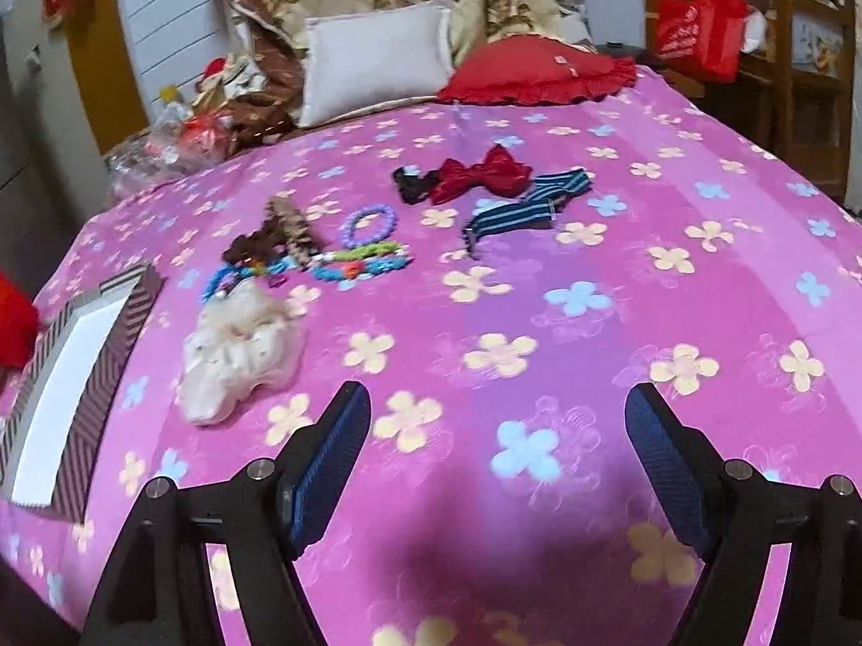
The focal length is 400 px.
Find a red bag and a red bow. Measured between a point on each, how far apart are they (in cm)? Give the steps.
Red bag: at (698, 36), depth ~ 83.2 cm
Red bow: at (506, 177), depth ~ 40.0 cm
Difference in the image plane ~ 81.8 cm
Depth difference = 83.2 - 40.0 = 43.2 cm
Straight-line distance = sqrt(difference in the image plane**2 + depth difference**2) = sqrt(81.8**2 + 43.2**2) = 92.5 cm
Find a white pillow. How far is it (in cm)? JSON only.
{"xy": [381, 59], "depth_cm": 85.6}
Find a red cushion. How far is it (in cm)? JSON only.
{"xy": [527, 70], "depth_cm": 65.7}
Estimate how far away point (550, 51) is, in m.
0.664
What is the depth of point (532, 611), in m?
0.131
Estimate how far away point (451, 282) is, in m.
0.308
